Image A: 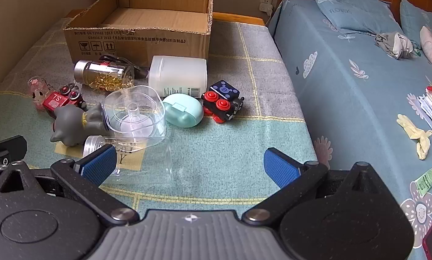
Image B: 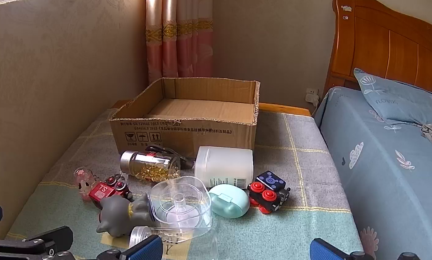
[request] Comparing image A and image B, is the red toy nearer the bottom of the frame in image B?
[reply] Yes
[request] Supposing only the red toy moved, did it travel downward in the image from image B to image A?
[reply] No
